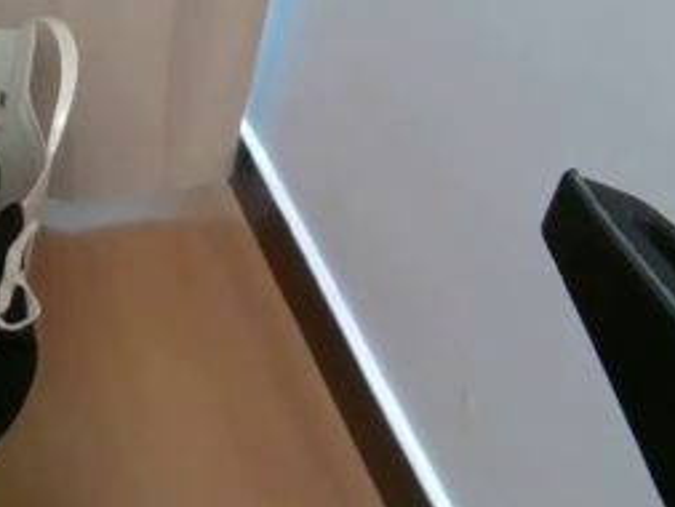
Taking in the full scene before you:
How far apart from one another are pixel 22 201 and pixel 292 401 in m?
0.458

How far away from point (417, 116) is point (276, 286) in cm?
36.7

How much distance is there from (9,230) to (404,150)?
0.354m

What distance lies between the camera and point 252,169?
1.040 meters

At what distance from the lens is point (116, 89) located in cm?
91.2

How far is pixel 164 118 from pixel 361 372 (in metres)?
0.358

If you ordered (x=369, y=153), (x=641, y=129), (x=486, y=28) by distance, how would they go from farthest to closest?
(x=369, y=153), (x=486, y=28), (x=641, y=129)

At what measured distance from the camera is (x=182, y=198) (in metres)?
1.085

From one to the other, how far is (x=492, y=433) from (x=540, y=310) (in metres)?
0.130

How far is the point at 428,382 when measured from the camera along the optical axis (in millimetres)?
812

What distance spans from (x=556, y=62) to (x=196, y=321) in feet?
1.751

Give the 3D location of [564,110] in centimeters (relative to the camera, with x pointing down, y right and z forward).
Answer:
(-9.3, 14.2, 60.0)

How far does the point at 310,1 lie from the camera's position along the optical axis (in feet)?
2.822

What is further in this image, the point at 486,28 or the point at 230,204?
the point at 230,204

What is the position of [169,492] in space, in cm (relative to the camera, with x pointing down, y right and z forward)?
(23.5, -16.6, 84.6)

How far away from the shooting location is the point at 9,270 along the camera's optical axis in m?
0.549

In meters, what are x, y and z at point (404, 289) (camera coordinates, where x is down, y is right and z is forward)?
(0.032, 0.056, 0.816)

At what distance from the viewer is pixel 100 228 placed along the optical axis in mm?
1048

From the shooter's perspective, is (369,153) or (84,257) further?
(84,257)

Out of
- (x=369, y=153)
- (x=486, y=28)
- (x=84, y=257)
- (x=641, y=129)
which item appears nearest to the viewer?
(x=641, y=129)

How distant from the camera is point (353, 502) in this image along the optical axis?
0.890 meters

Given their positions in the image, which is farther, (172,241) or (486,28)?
(172,241)

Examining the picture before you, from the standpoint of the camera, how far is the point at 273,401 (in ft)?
3.103
